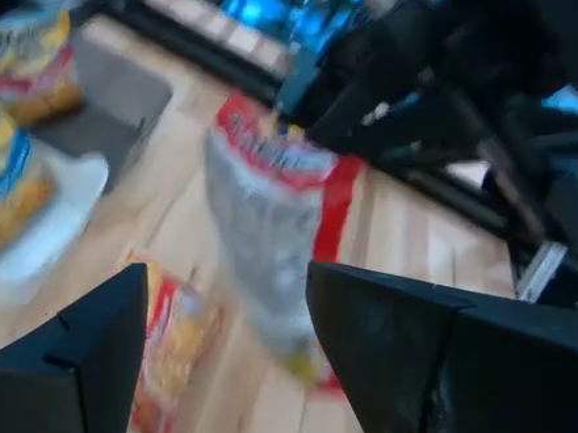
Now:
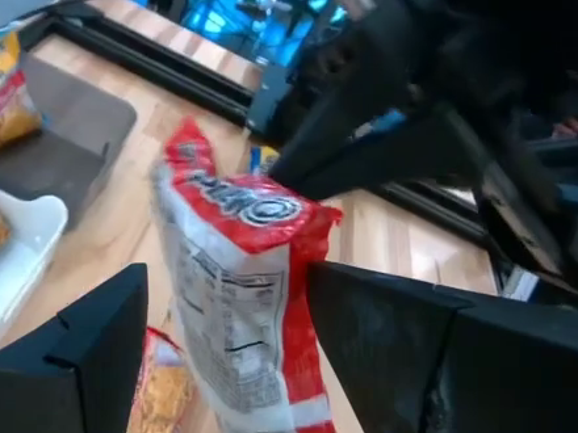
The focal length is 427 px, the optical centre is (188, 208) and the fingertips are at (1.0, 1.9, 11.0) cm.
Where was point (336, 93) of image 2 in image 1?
[359, 77]
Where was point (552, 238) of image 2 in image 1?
[535, 198]
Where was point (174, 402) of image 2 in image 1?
[193, 344]
